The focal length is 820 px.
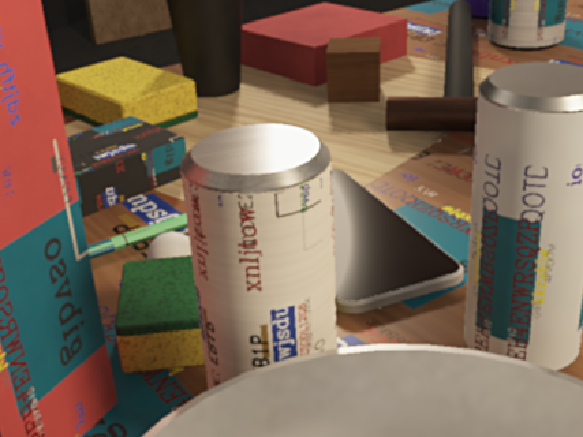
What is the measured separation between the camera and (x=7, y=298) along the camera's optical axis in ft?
0.988

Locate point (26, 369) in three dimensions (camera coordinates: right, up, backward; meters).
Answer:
(-0.103, -0.059, -0.317)

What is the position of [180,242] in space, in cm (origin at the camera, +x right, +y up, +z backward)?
(-6.2, -1.3, -45.7)

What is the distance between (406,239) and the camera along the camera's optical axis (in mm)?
480

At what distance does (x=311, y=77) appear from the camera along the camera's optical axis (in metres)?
0.756

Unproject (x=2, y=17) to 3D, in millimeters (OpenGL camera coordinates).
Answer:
(-98, 68, -277)

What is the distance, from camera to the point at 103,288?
1.526 ft

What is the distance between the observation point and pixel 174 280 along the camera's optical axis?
41.5cm

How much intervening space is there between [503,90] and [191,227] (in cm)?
13.6

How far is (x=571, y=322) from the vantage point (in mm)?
365

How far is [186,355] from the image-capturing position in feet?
1.286

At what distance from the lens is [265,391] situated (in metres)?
0.287

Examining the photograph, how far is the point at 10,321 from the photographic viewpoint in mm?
305
